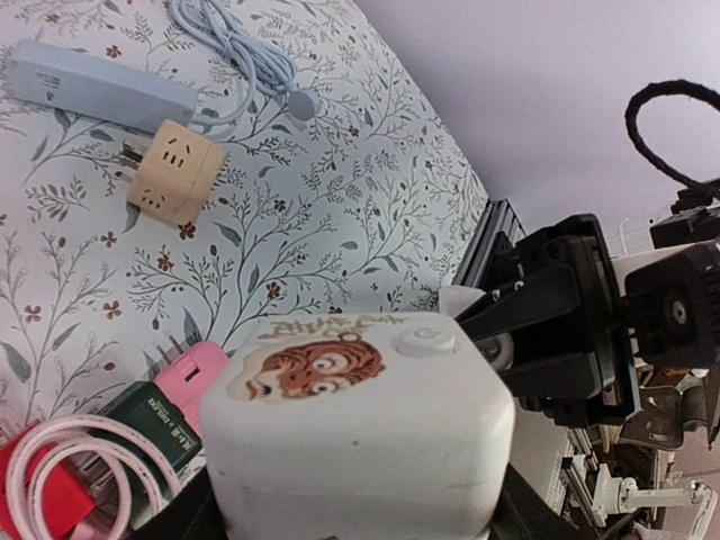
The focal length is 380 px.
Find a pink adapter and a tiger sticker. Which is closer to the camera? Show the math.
Pink adapter: pixel (186, 381), depth ≈ 25.4 cm
Tiger sticker: pixel (296, 368), depth ≈ 7.2 cm
Comparison: 7.2 < 25.4
Answer: tiger sticker
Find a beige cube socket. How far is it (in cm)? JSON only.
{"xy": [178, 169], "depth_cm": 25.1}
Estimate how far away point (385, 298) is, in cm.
44.5
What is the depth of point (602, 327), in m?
0.141
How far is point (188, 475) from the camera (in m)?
0.243
